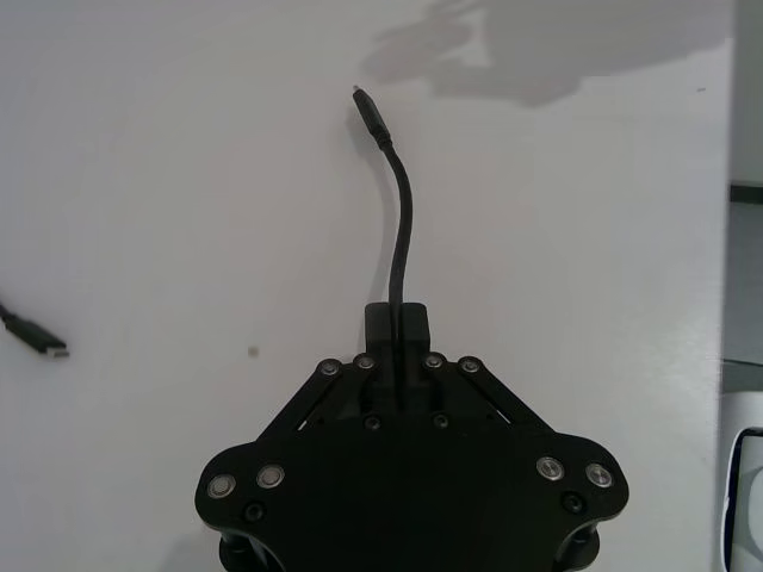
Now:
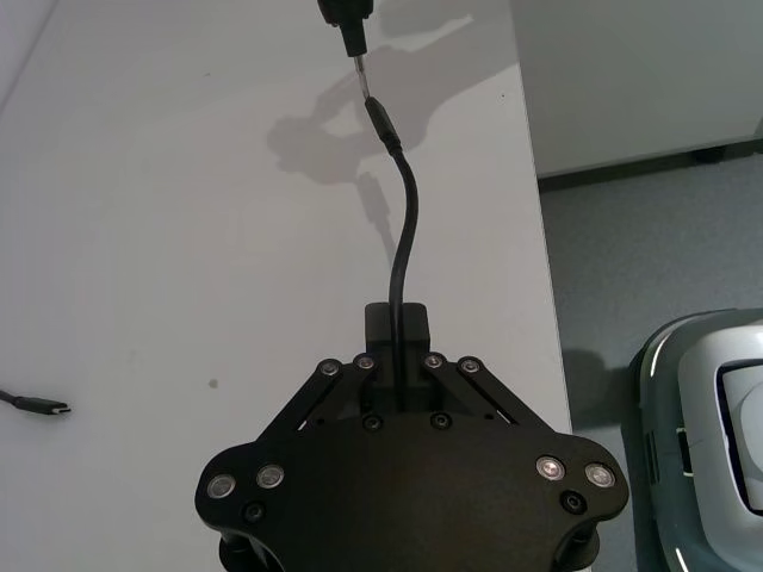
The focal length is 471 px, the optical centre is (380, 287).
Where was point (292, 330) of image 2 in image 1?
hidden
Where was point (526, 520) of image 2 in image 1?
on the gripper
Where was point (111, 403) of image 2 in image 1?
[122, 355]
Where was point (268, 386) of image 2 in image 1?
hidden
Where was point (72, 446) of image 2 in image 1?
[65, 398]
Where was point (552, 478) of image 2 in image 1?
on the gripper
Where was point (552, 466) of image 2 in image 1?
on the gripper
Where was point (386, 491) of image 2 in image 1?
on the gripper
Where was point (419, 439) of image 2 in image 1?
on the gripper
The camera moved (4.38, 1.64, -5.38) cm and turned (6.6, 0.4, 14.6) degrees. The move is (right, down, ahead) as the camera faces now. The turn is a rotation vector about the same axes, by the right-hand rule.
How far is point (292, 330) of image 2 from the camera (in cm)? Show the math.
Same point in image 1: hidden, so can't triangulate
Estimated depth ≈ 24.8 cm
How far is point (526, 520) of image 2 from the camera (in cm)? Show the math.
Same point in image 1: it moves with the camera, so can't triangulate
Estimated depth ≈ 9.0 cm
